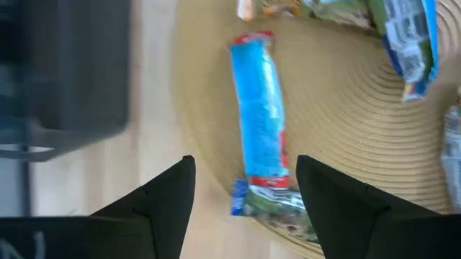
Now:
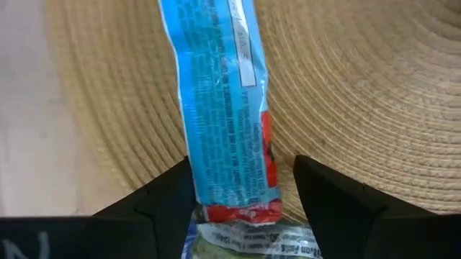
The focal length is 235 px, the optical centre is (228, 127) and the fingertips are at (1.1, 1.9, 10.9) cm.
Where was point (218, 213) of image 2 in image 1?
[258, 180]
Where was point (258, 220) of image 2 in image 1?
[278, 186]
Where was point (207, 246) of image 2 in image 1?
[254, 196]
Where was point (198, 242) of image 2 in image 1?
[250, 194]
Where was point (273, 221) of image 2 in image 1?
[285, 187]
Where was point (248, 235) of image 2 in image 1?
[275, 194]
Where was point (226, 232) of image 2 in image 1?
[263, 190]
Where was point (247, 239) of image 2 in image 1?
[274, 196]
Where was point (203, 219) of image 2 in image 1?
[252, 184]
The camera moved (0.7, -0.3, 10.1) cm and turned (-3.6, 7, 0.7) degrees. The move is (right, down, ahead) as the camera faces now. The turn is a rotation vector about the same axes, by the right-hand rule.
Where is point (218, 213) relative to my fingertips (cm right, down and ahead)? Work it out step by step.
In image 1: (258, 180)
Lens distortion: small
Without the rotation = (258, 180) rotated by (3.6, -7, -0.7) degrees = (229, 164)
Disparity in y = 164 − 213 = -49 px
Pixels from centre = 164 − 127 = 37 px
Depth = (focal length × move down − pixels from centre × move ahead) / disparity = (235 × (-0.3) − 37 × 10.1) / (-49) = (-70.5 − 373.7) / (-49) = -444.2 / (-49) = 9.1 cm
Right of the camera = (x − centre x) × depth / focal length = (218 − 228) × 9.1 / 235 = -0.4 cm
Down from the camera = (y − centre y) × depth / focal length = (213 − 127) × 9.1 / 235 = 3.3 cm
Offset = (right, down, depth) − fingertips = (-0.4, 3.3, 9.1) − (1.1, 1.9, 10.9) = (-1.5, 1.4, -1.8) cm
Between the fingers? yes
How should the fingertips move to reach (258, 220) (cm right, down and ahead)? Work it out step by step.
In image 1: (278, 186)
Lens distortion: small
Without the rotation = (278, 186) rotated by (3.6, -7, -0.7) degrees = (249, 169)
Disparity in y = 169 − 220 = -51 px
Pixels from centre = 169 − 127 = 42 px
Depth = (focal length × move down − pixels from centre × move ahead) / disparity = (235 × (-0.3) − 42 × 10.1) / (-51) = (-70.5 − 424.2) / (-51) = -494.7 / (-51) = 9.7 cm
Right of the camera = (x − centre x) × depth / focal length = (258 − 228) × 9.7 / 235 = 1.2 cm
Down from the camera = (y − centre y) × depth / focal length = (220 − 127) × 9.7 / 235 = 3.8 cm
Offset = (right, down, depth) − fingertips = (1.2, 3.8, 9.7) − (1.1, 1.9, 10.9) = (0.1, 1.9, -1.2) cm
Between the fingers? maybe
